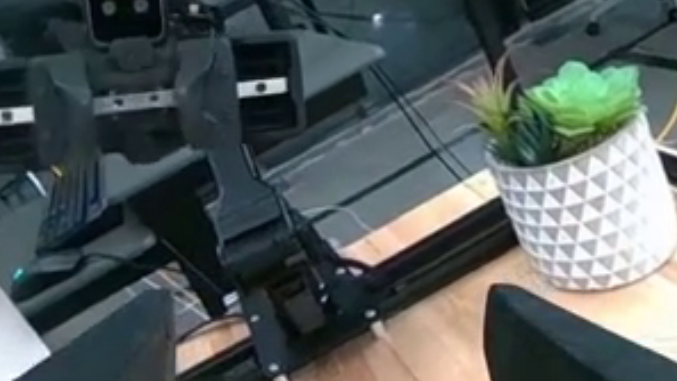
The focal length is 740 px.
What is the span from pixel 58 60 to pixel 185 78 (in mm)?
69

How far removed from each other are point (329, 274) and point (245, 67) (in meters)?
0.381

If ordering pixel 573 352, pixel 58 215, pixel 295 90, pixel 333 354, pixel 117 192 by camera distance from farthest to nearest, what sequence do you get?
pixel 58 215
pixel 117 192
pixel 333 354
pixel 295 90
pixel 573 352

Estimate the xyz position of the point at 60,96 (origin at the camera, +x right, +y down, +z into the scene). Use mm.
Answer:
(-148, -50, 379)

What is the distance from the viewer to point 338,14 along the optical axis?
377.9 centimetres

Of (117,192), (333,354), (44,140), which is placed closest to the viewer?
(44,140)

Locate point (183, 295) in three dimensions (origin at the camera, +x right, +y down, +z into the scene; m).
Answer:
(-0.233, 0.156, 1.078)

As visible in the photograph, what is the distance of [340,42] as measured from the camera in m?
1.345

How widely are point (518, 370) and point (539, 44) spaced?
440.6 centimetres

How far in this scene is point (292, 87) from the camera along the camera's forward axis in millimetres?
438

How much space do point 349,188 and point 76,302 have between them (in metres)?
2.437

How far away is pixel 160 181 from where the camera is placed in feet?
3.711

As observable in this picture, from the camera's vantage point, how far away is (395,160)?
3.557m

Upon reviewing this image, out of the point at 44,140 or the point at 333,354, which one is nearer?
the point at 44,140

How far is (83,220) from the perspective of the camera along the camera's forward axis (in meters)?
1.228

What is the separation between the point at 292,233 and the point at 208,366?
0.222 meters

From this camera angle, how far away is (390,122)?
13.369ft

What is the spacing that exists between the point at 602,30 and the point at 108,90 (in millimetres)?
4174

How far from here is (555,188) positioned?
2.081ft

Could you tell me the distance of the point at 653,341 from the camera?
59.3 cm

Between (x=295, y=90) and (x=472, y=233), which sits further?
(x=472, y=233)

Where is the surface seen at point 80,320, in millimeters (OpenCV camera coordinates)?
(-412, 207, 1139)
